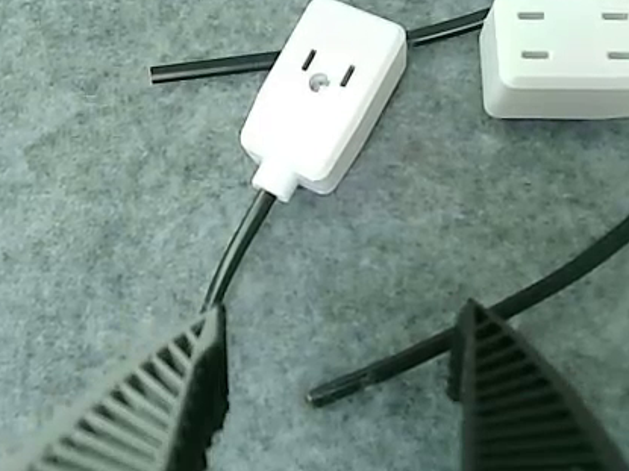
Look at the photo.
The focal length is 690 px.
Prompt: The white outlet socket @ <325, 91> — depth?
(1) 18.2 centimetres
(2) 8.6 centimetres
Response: 1

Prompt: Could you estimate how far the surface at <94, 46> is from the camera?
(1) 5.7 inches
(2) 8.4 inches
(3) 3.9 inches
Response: 2

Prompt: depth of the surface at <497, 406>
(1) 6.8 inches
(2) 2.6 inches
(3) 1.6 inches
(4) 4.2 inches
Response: 4

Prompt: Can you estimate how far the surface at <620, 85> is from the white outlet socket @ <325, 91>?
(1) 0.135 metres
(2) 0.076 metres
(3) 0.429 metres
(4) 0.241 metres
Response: 2

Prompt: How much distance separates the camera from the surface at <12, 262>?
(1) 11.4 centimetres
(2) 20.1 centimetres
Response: 2

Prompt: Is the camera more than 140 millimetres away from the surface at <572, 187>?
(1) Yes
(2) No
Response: 1

